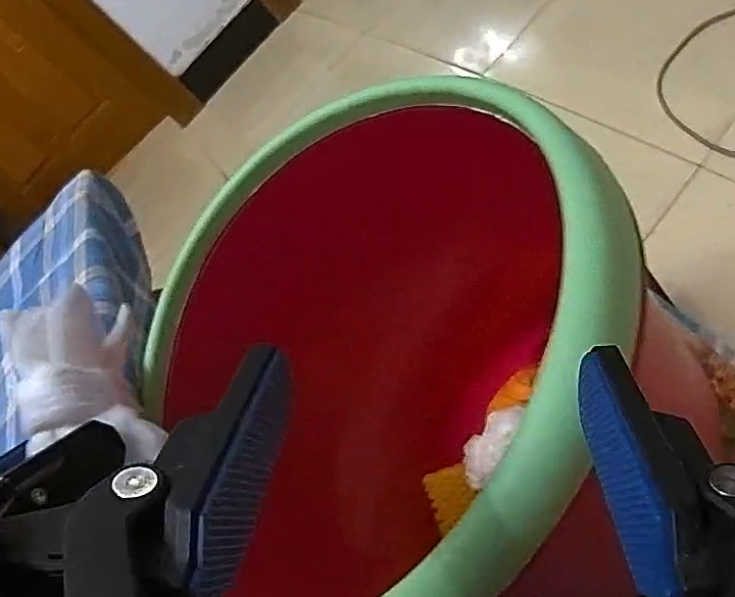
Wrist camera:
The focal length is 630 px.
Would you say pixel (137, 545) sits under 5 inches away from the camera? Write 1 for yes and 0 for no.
1
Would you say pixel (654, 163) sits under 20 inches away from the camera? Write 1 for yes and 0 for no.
0
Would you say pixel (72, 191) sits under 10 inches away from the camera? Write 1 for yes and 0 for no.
0
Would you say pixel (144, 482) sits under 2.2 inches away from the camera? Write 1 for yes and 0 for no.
0
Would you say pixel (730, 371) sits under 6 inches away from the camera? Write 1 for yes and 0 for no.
0
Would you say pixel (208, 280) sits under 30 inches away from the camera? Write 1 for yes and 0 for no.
1
